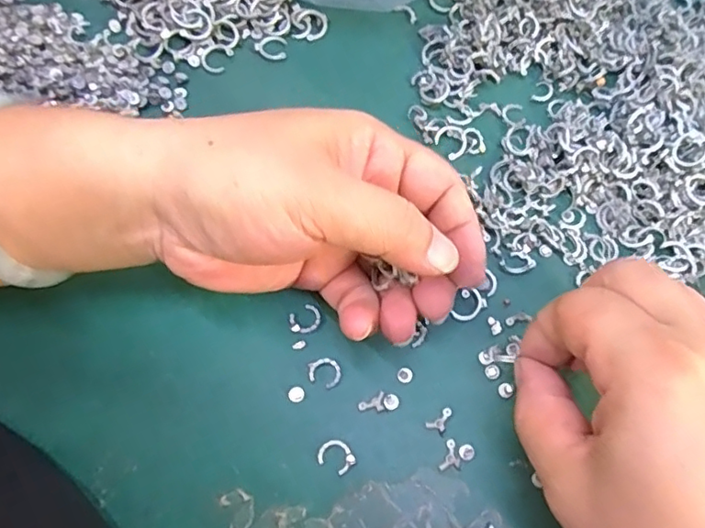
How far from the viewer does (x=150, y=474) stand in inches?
8.61

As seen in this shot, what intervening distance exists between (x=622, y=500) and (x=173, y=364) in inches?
6.68

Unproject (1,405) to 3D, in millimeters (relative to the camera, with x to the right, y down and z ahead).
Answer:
(-136, 55, 230)

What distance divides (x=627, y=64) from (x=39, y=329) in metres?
0.29

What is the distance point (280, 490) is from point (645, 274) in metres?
0.15

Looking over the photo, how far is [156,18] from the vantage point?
28.7 cm

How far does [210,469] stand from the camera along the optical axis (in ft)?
0.72

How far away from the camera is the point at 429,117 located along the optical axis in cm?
26.8

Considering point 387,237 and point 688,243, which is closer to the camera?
point 387,237

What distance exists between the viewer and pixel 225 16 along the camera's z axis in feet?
0.95

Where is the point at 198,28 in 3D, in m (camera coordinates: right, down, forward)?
(-0.076, -0.117, 0.286)

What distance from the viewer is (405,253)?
0.18 meters

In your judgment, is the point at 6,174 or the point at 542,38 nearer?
the point at 6,174

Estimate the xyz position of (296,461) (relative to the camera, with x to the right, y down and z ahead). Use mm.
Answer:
(-21, 77, 219)

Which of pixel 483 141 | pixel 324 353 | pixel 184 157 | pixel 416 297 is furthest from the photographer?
pixel 483 141

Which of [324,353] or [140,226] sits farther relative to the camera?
[324,353]

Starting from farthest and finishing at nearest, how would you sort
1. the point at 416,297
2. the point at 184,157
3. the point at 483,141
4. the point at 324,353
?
the point at 483,141, the point at 324,353, the point at 416,297, the point at 184,157

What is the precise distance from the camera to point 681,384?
0.445 ft

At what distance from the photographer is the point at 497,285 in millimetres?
241

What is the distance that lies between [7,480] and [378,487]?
13.6 centimetres

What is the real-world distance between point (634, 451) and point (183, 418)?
163 millimetres

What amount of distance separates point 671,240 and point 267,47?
21.5cm

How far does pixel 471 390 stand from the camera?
0.23 meters
